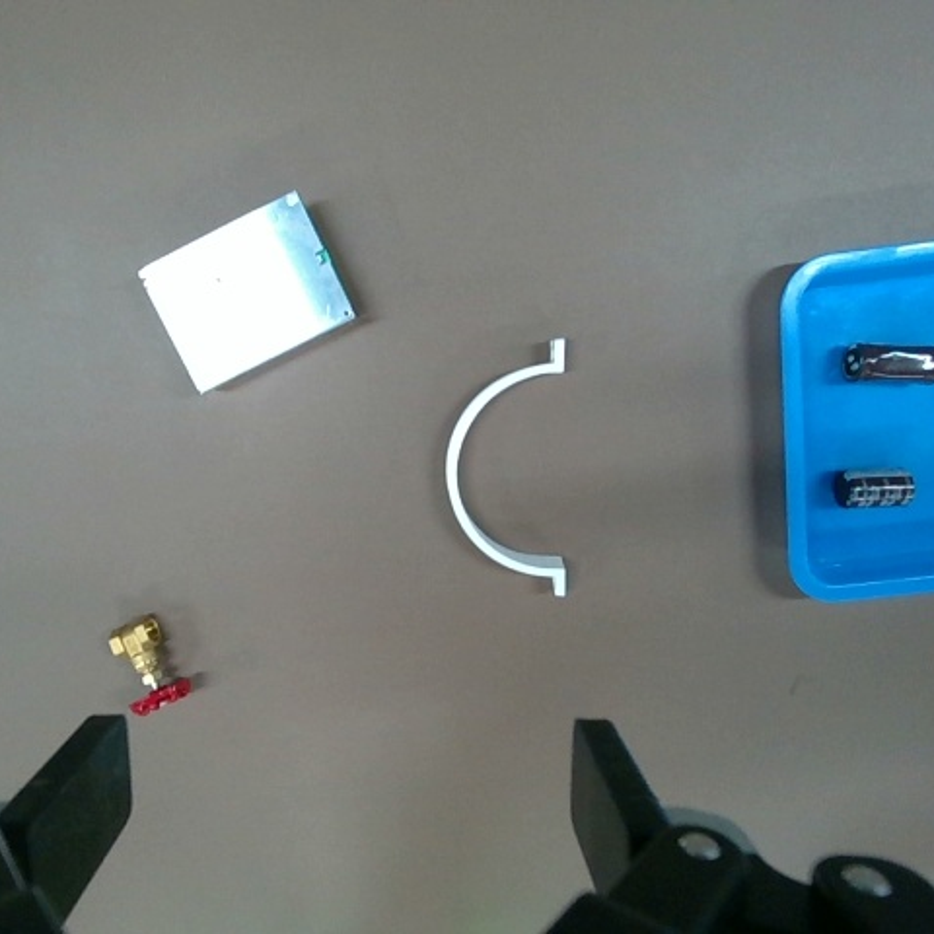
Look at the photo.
How far the fingers are from the white curved strip? Roughly is fine.
=> 45 cm
